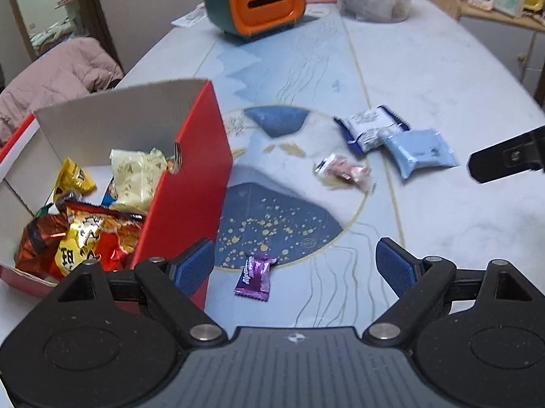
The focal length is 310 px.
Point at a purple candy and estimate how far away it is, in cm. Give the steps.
Position in the image: (255, 277)
Opposite edges: (241, 272), (269, 278)
Span in pixels = sqrt((269 - 241)**2 + (278 - 272)**2) = 29 px
True span ~ 2.4 cm
Distance from the camera = focal length * true span / span in pixels = 310 * 2.4 / 29 = 25.7 cm
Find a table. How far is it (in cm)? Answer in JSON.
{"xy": [462, 102], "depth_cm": 40.3}
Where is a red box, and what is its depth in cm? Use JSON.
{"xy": [185, 192], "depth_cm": 21.8}
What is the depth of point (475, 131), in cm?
35.7
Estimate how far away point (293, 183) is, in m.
0.320
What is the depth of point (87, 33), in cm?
219.1
